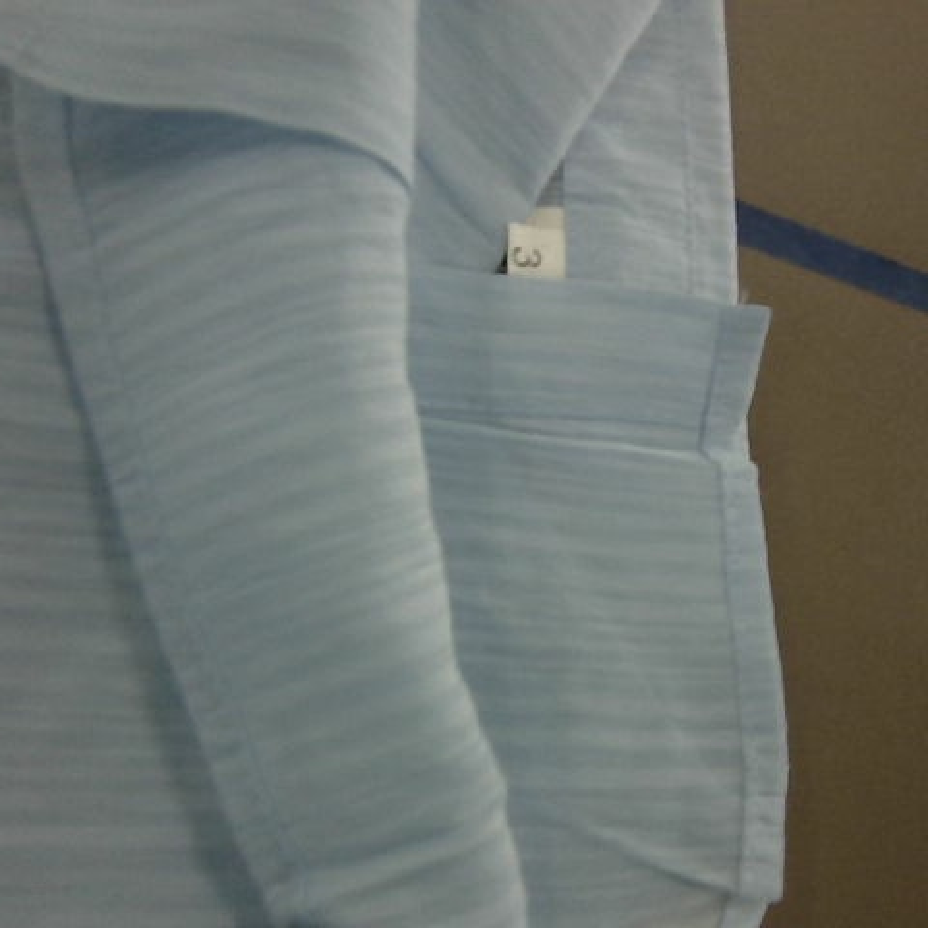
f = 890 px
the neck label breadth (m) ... 0.012
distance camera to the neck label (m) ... 0.176
